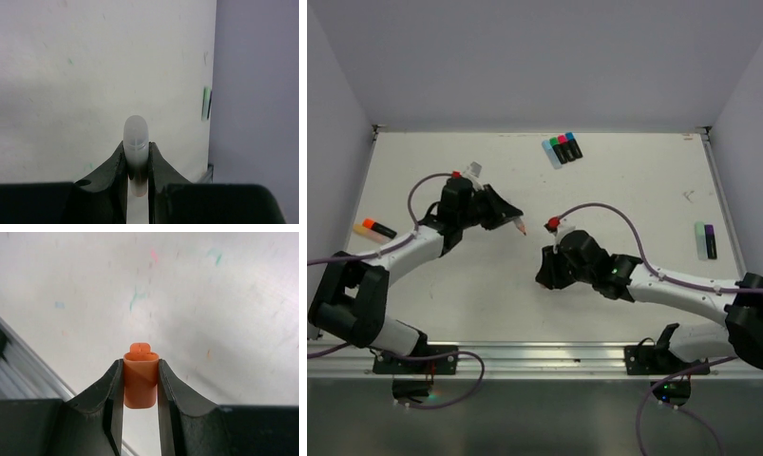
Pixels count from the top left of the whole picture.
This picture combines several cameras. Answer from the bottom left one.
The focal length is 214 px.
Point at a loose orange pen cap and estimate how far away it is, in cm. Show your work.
Pixel: (140, 384)
Opposite edges: (141, 342), (141, 408)
Span in the image = 408 - 342 = 66 px
Physical span ≈ 4.4 cm
Distance = focal length × physical span / span in the image = 214 × 4.4 / 66 = 14.3 cm
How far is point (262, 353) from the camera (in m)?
0.189
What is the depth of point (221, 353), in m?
0.203
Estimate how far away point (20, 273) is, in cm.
30.2
